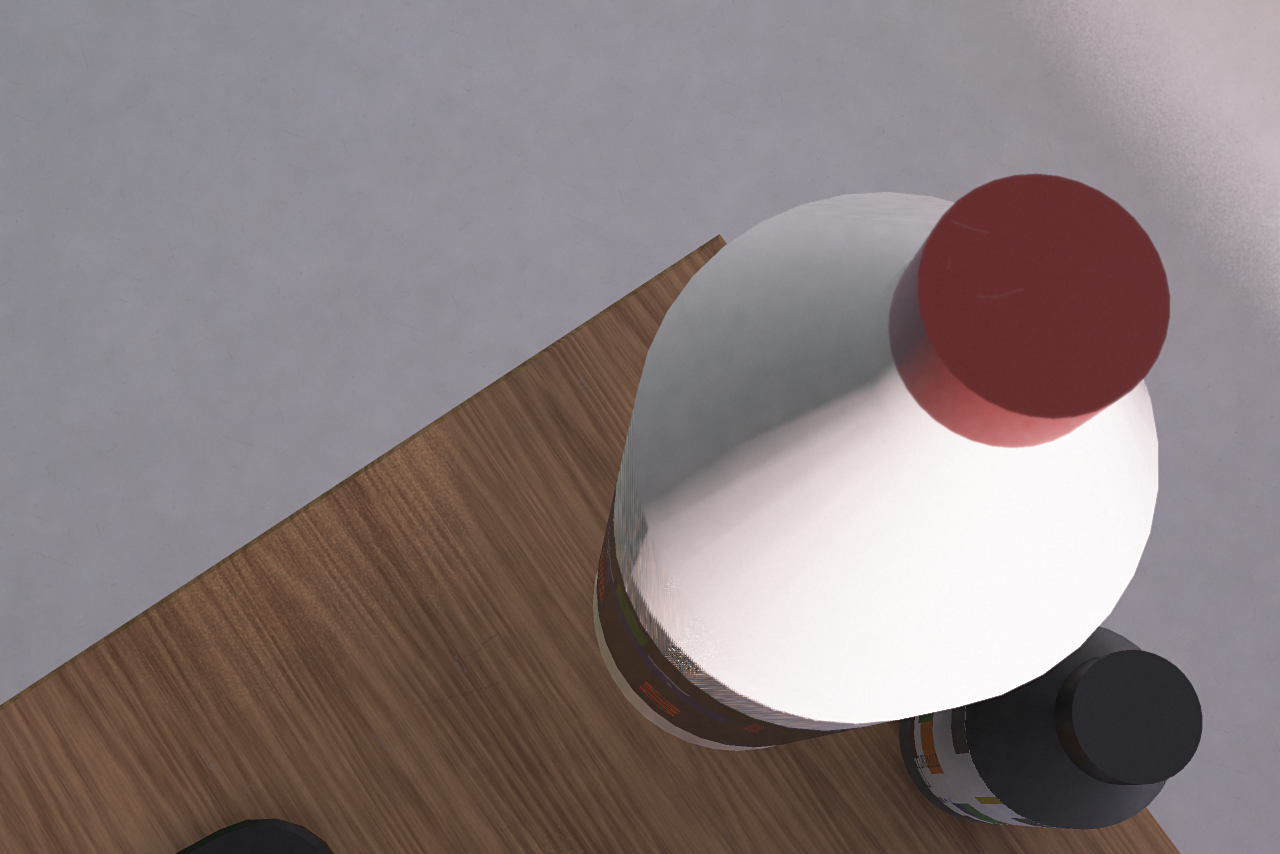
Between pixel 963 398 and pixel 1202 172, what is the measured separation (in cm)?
134.9

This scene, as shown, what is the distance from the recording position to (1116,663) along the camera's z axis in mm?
355

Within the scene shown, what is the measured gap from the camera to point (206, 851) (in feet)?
1.476

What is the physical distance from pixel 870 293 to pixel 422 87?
1244 mm

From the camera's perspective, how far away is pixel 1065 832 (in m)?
0.475

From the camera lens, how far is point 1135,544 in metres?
0.251

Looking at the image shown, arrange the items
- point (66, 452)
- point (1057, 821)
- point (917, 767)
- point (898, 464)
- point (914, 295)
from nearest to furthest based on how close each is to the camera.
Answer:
point (914, 295) < point (898, 464) < point (1057, 821) < point (917, 767) < point (66, 452)

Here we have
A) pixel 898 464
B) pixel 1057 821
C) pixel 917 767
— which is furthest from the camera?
pixel 917 767

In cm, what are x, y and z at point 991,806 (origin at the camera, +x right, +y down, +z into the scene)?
(9.3, 10.0, 41.3)

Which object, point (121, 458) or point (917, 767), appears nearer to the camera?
point (917, 767)

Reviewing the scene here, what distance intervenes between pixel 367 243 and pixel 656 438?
1.151 metres

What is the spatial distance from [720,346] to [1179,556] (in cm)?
119.7

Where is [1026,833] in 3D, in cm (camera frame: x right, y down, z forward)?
(11.7, 12.3, 47.4)

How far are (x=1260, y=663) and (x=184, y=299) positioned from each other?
0.968m

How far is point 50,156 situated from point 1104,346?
1.333 metres

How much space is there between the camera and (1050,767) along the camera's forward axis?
372 mm

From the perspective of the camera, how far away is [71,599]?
4.198ft

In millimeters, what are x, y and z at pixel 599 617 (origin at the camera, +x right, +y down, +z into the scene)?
(-11, 54, 439)

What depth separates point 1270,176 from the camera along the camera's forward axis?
142.8 cm

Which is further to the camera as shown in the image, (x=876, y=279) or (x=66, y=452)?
(x=66, y=452)

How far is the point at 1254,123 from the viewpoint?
4.722 ft

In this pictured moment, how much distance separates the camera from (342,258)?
1.359 meters

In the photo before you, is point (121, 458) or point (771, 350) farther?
point (121, 458)
